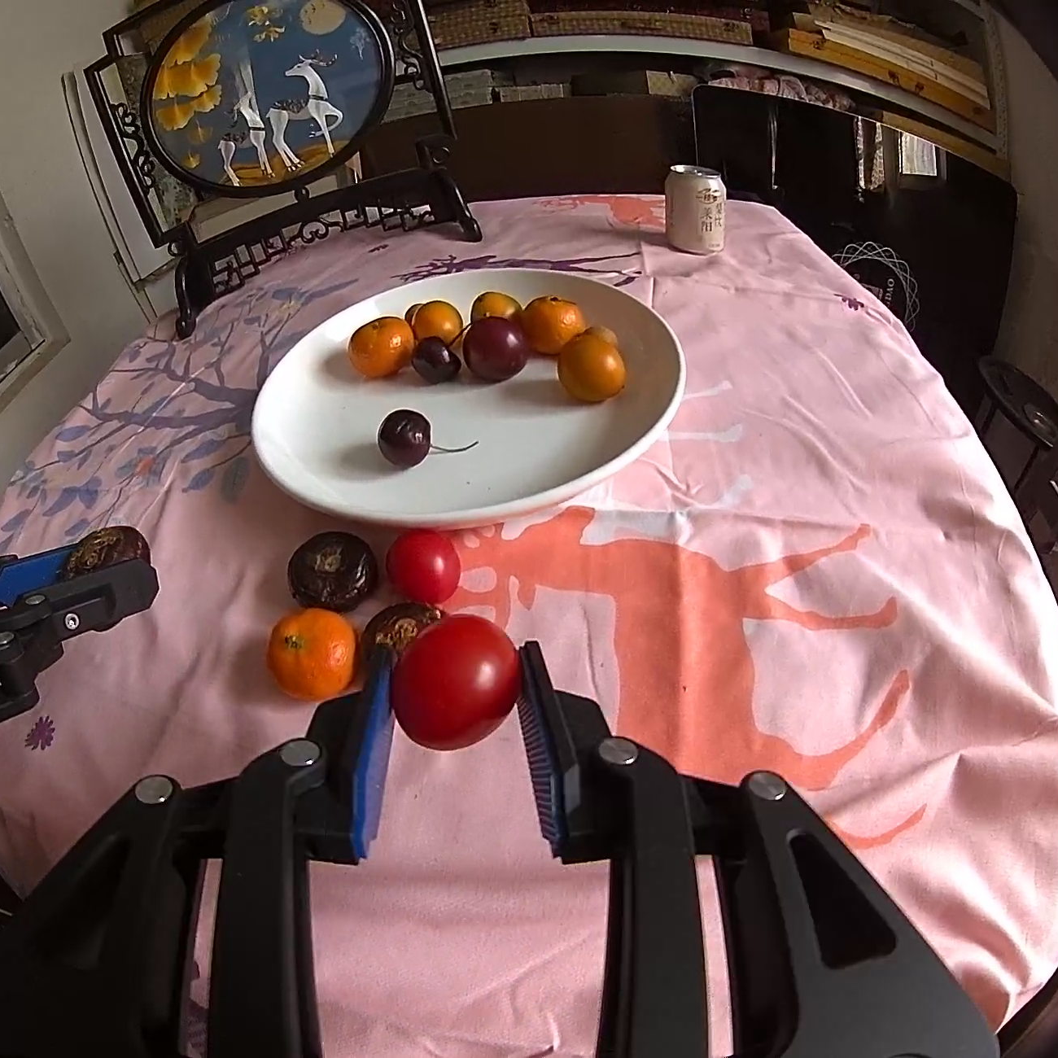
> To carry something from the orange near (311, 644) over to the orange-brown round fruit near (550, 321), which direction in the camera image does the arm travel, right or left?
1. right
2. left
1
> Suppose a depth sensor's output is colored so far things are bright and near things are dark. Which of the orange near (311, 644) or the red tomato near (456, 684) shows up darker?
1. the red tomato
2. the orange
1
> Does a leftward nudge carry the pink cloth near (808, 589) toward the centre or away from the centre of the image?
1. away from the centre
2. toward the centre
2
